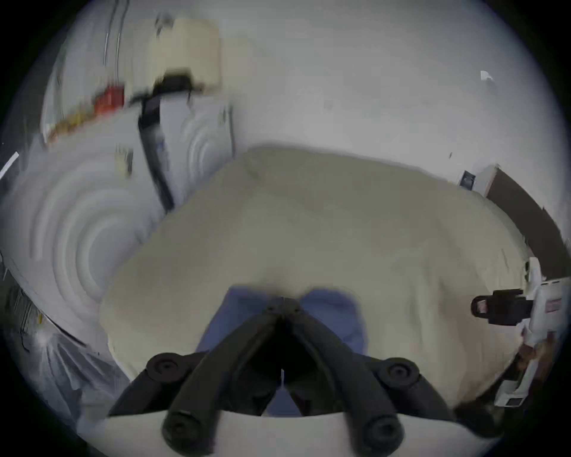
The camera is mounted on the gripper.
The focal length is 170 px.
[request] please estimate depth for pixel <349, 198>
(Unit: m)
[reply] 0.497
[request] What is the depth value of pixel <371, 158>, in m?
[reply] 0.971
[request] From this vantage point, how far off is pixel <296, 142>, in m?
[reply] 1.008
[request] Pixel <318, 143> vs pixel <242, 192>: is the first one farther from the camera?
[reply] yes
